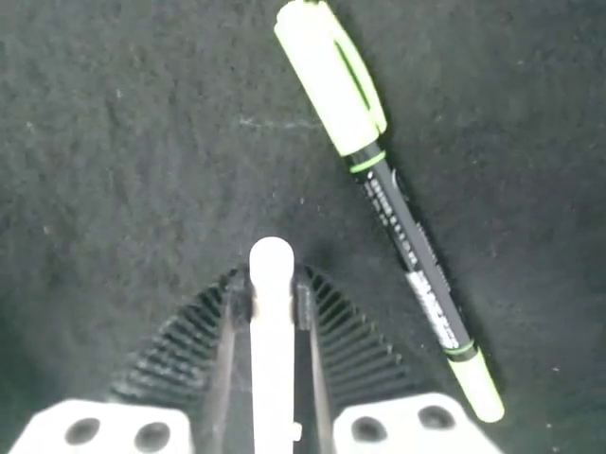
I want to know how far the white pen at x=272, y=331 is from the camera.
approx. 121 mm

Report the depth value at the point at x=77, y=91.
approx. 126 mm

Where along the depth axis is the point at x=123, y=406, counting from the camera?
approx. 77 mm

